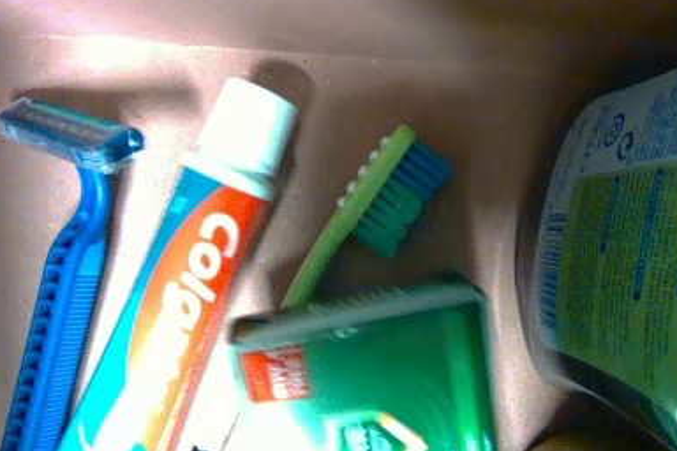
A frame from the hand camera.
Question: Want the toothpaste tube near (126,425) farther from the image centre? Push it from which side, right or left?
Answer: right

Question: Is the right half of the image free of the toothpaste tube?
Answer: yes

